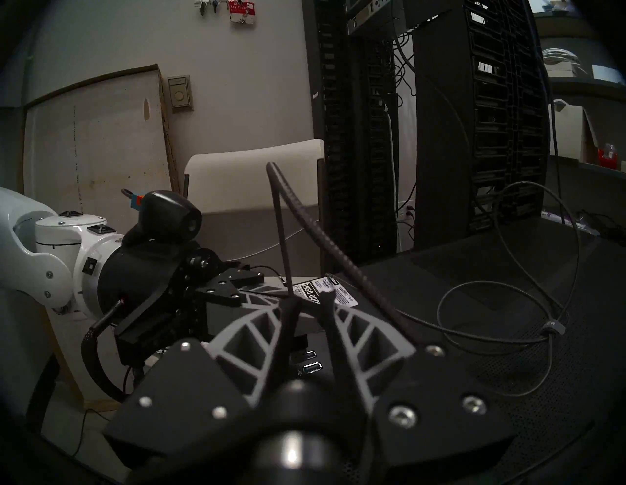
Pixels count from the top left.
| dist pixel (x=135, y=54) to pixel (x=252, y=154) (cm) | 63.9 |
| dist pixel (x=154, y=204) to pixel (x=187, y=158) (cm) | 87.9 |
| dist pixel (x=441, y=309) to pixel (x=469, y=323) (cm) | 3.1 |
| pixel (x=343, y=3) camera depth (cm) | 76.5 |
| measured depth of pixel (x=187, y=158) (cm) | 90.1 |
| closer to viewer pixel (x=154, y=204) vs pixel (x=252, y=154) | pixel (x=154, y=204) |
| measured depth of pixel (x=441, y=309) (cm) | 22.9 |
| distance camera to pixel (x=469, y=323) (cm) | 20.5 |
